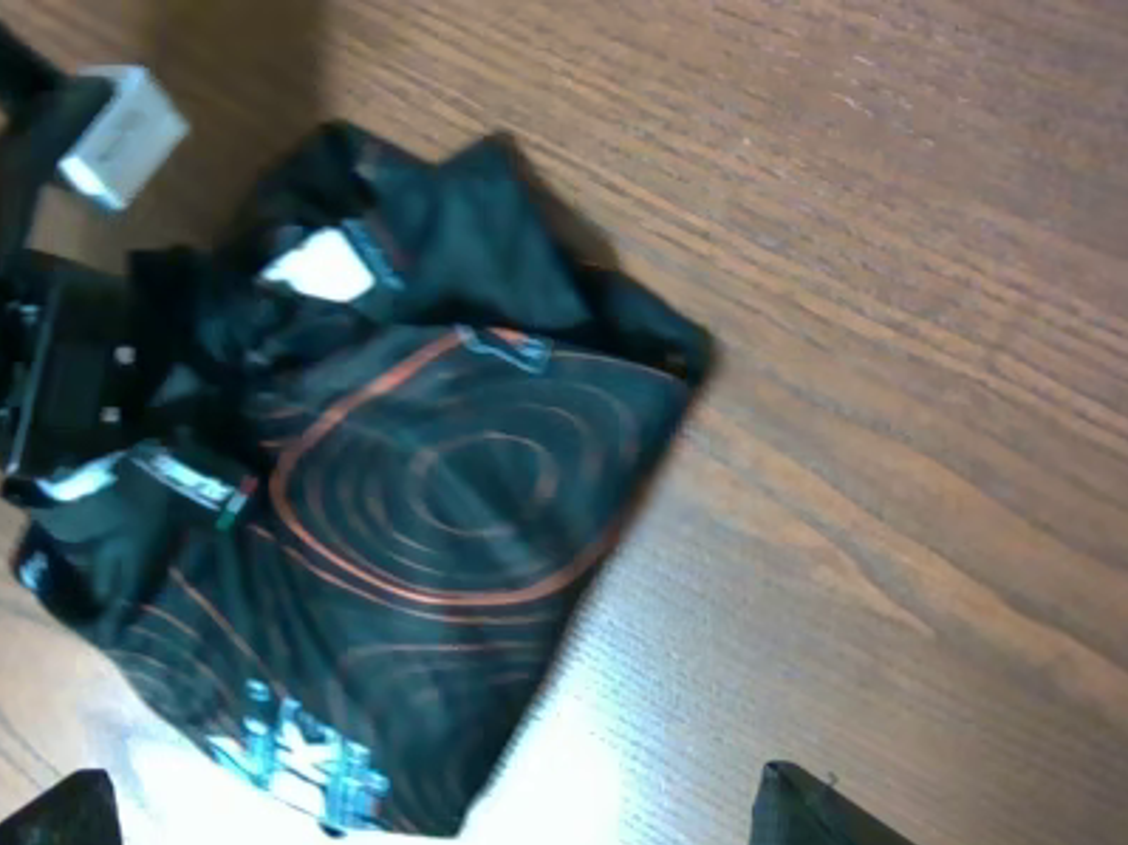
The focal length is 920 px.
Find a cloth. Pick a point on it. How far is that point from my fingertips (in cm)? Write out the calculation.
Where the fingertips would meet: pixel (427, 841), depth ~ 9.5 cm
Cloth: pixel (442, 411), depth ~ 33.3 cm
Forward = object depth - fingertip depth = 33.3 - 9.5 = 23.8 cm
Right of the fingertips ~ 0.5 cm
Down from the fingertips ~ -6.8 cm
Distance = sqrt(forward**2 + right**2 + down**2) = sqrt(23.8**2 + 0.5**2 + (-6.8)**2) = 24.8 cm
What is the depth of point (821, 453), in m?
0.309
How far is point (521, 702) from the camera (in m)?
0.350
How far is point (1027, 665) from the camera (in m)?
0.298
